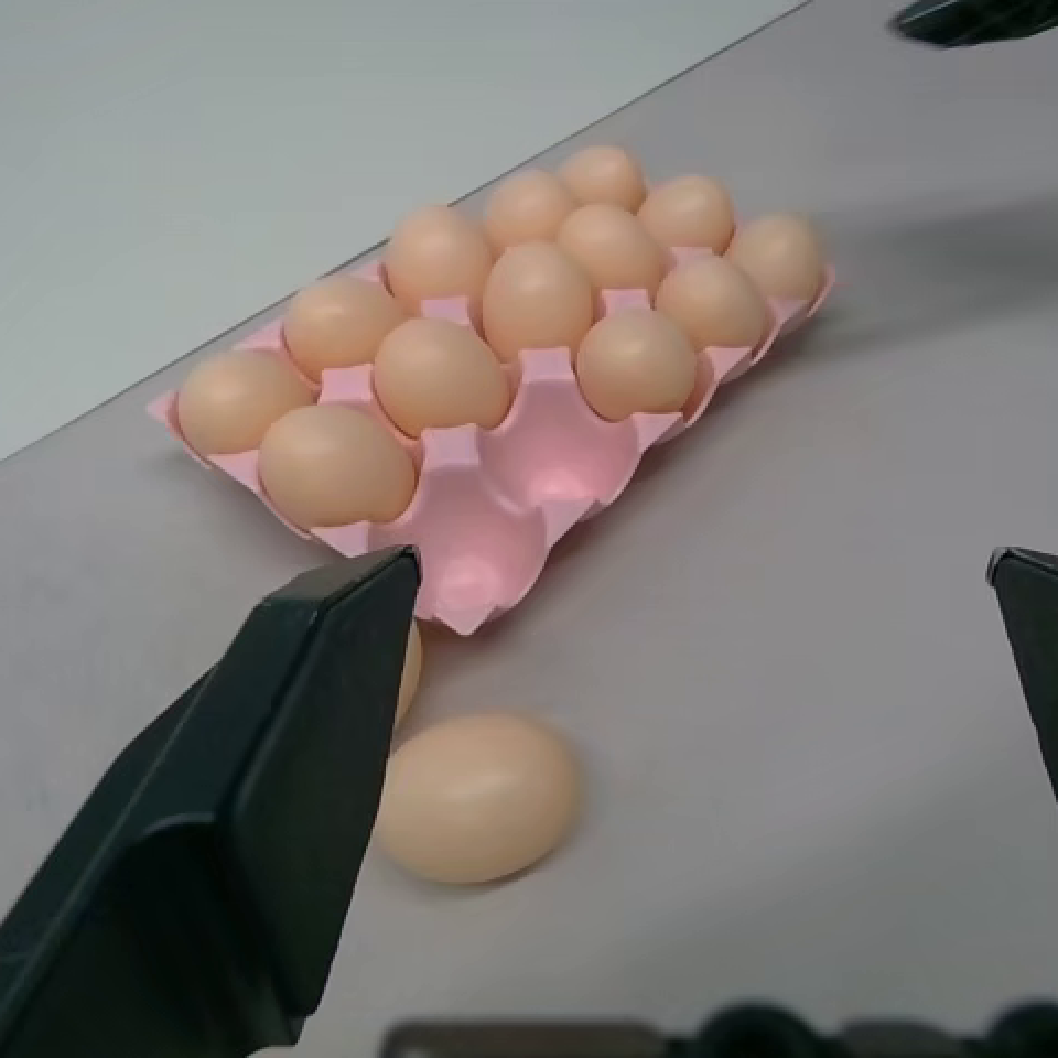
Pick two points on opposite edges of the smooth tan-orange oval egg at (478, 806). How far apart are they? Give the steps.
True span ≈ 3.7 cm
Edge pixels: (478, 715), (478, 882)
Apparent span = 882 − 715 = 167 px
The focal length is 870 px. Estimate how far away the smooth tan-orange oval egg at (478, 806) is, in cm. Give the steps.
Distance from the camera = focal length × true span ÷ apparent span = 870 × 3.7 ÷ 167 = 19.3 cm
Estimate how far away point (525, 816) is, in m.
0.192
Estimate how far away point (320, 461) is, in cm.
24.1
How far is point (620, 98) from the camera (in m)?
0.475
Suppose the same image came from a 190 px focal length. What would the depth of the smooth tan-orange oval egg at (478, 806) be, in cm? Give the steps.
Distance from the camera = focal length × true span ÷ apparent span = 190 × 3.7 ÷ 167 = 4.2 cm
